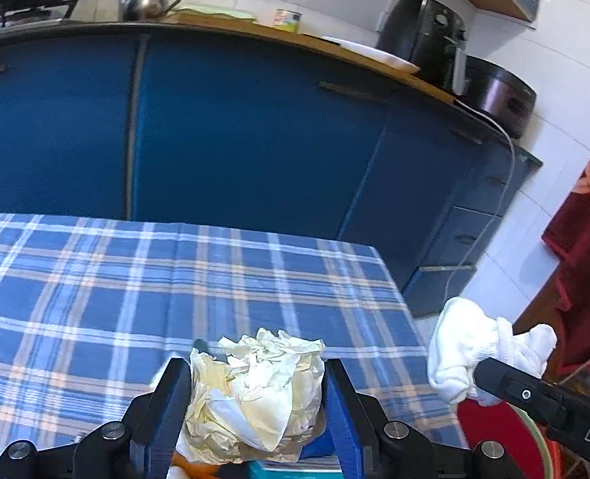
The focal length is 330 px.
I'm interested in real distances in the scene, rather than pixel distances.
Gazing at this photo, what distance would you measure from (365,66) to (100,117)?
1.456 feet

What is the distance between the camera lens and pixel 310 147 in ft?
1.986

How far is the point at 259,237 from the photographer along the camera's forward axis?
1.358 feet

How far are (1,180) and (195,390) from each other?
0.538 m

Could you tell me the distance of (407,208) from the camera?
0.827 meters

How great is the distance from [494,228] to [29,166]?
1.383 meters

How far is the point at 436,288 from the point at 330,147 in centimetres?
79.8

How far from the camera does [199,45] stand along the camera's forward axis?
416 millimetres

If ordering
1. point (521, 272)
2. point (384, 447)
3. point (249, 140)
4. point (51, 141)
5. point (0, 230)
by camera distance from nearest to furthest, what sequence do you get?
1. point (384, 447)
2. point (0, 230)
3. point (51, 141)
4. point (249, 140)
5. point (521, 272)

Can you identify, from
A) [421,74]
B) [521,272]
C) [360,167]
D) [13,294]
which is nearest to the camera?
[13,294]

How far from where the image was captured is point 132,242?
34.0cm

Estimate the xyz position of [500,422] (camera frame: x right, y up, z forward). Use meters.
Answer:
(0.350, -0.281, 0.407)

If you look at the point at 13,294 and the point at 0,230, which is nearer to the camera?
the point at 13,294

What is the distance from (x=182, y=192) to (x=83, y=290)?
1.035ft

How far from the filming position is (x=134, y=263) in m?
0.314

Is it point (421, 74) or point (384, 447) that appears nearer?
point (384, 447)

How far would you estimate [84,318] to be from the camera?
0.790 feet

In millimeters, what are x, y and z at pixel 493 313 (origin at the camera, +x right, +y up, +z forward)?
(814, -268, 1151)

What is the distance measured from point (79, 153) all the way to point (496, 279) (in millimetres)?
1368

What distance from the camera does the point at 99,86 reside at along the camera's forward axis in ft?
1.269

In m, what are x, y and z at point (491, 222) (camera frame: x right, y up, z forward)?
(0.728, 0.082, 1.074)

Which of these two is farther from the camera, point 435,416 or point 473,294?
point 473,294

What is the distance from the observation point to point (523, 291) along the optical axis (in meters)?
1.035
